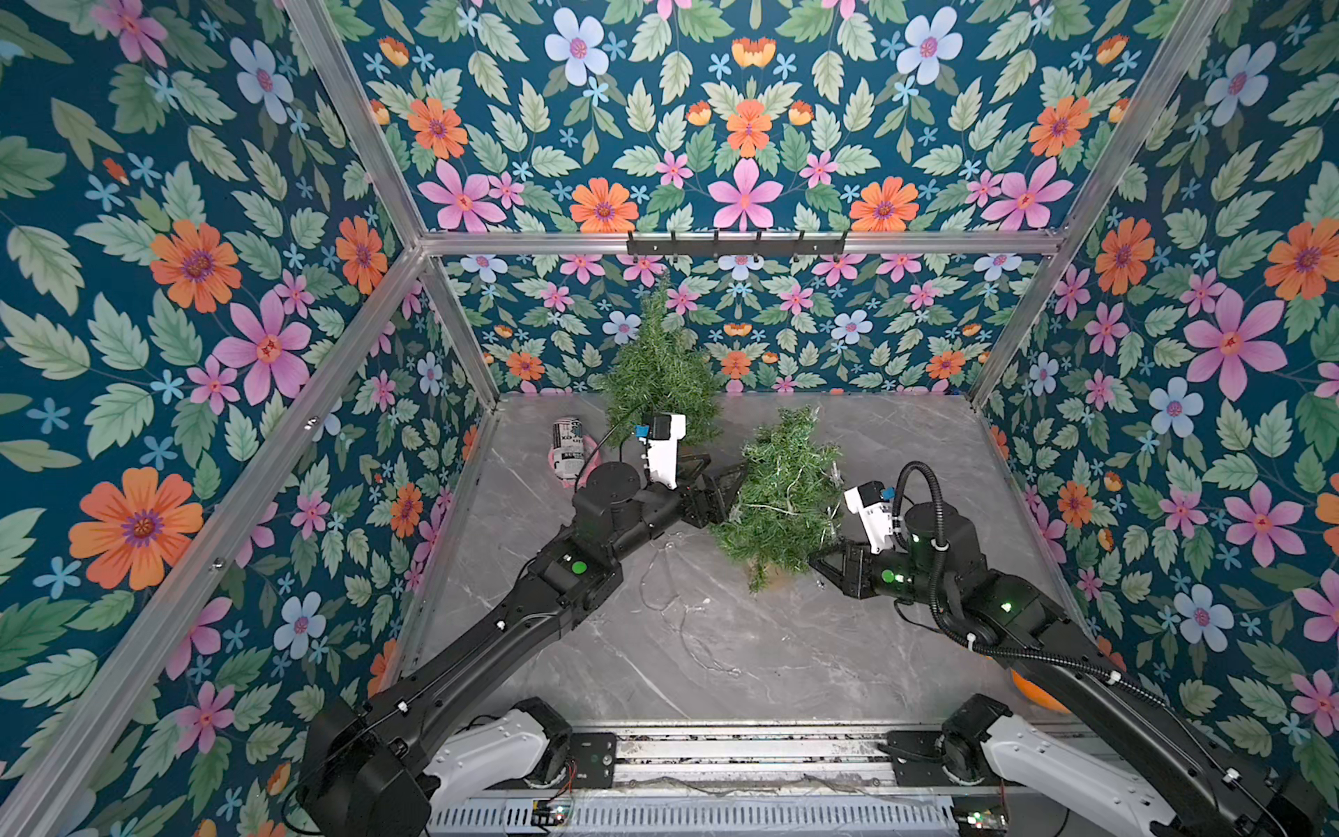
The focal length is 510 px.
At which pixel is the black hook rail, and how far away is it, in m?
(758, 246), 0.933 m
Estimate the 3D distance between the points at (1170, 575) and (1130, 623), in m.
0.115
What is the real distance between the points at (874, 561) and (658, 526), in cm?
27.3
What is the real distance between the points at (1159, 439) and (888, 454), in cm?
45.1
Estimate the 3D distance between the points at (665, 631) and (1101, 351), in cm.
89.9
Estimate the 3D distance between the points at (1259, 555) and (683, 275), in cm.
96.3
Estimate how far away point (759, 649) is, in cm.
86.5
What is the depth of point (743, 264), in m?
1.005
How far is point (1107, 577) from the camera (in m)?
0.890
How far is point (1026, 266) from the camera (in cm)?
100.2
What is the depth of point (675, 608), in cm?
90.2
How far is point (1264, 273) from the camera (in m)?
0.629
